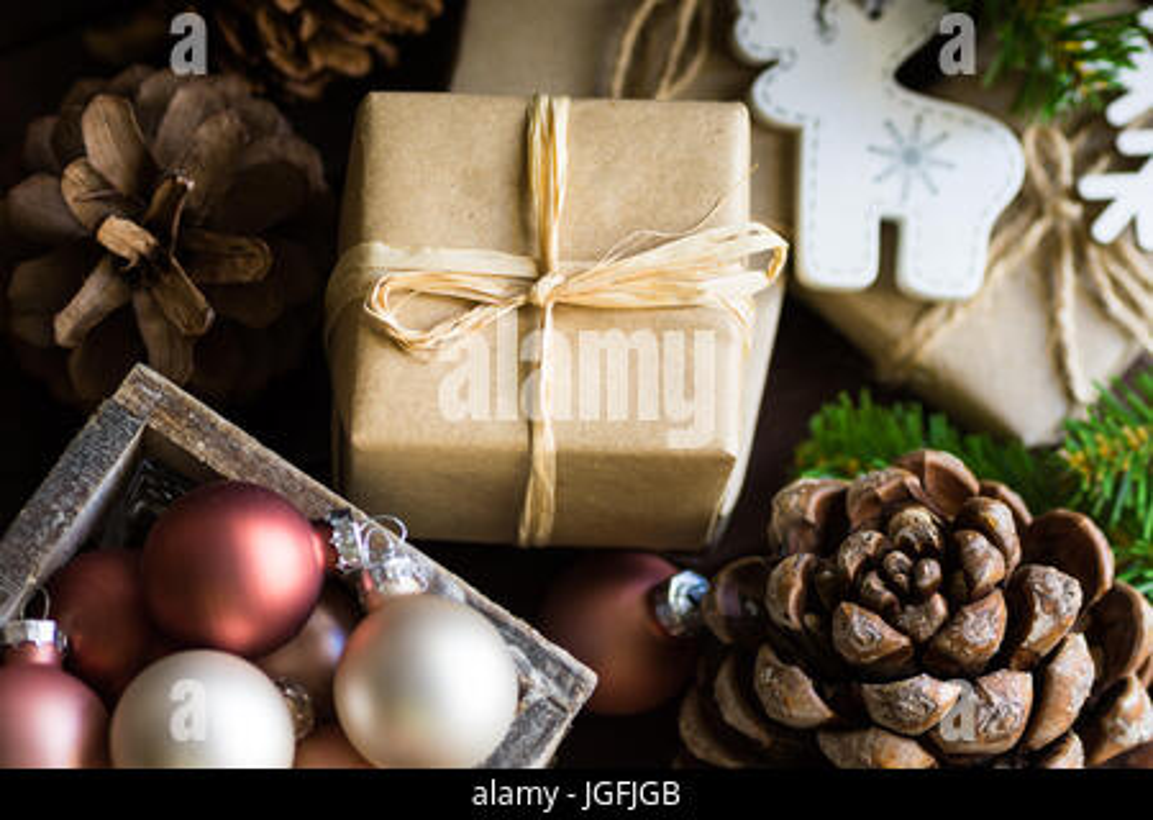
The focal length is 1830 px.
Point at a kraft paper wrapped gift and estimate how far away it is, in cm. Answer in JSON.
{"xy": [477, 380], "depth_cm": 33.6}
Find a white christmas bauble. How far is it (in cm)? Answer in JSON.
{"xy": [426, 685], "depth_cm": 29.0}
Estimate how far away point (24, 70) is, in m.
0.405
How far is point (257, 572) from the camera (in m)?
0.298
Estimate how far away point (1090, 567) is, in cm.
33.1
